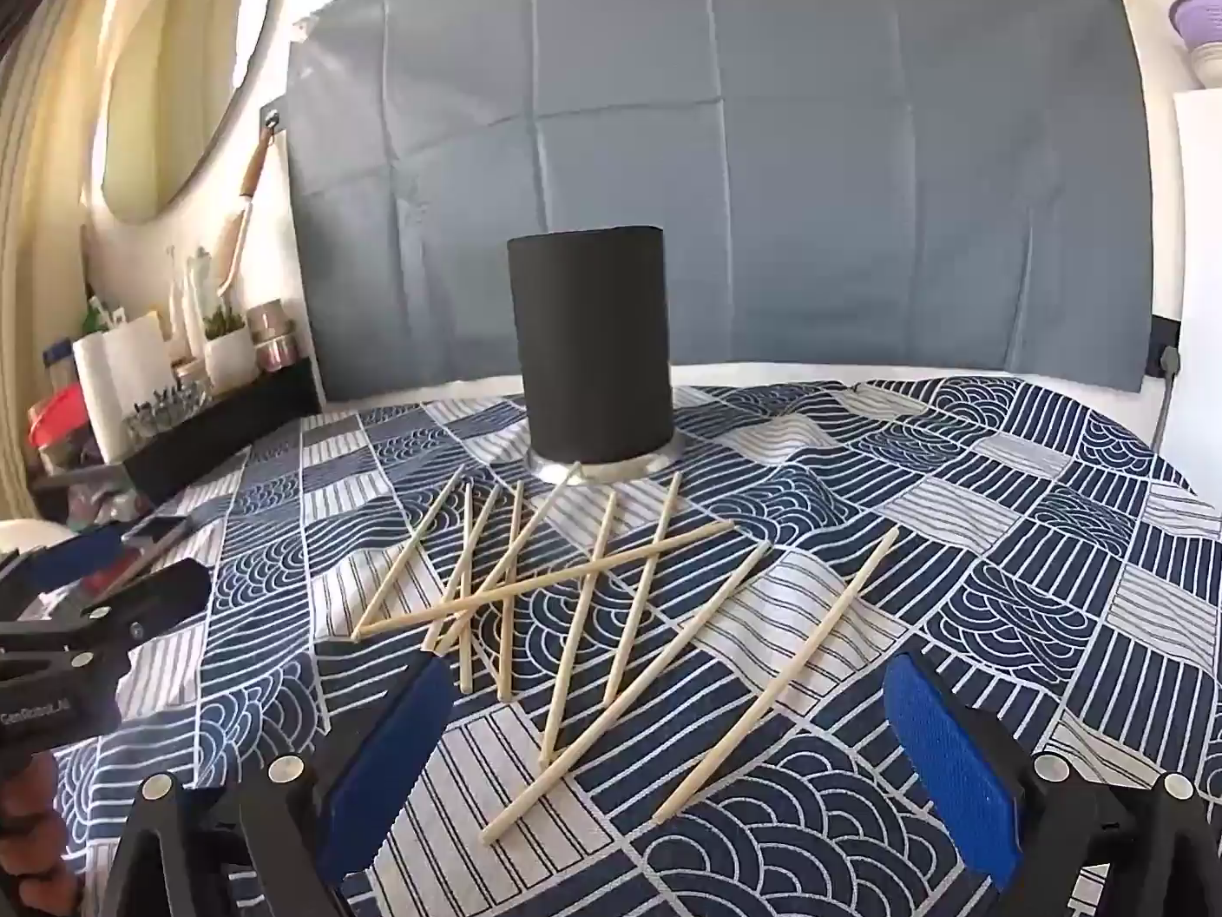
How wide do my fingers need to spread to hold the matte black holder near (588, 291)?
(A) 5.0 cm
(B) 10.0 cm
B
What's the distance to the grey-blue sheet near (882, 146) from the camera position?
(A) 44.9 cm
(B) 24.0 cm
A
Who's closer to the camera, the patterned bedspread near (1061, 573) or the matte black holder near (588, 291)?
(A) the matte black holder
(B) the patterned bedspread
B
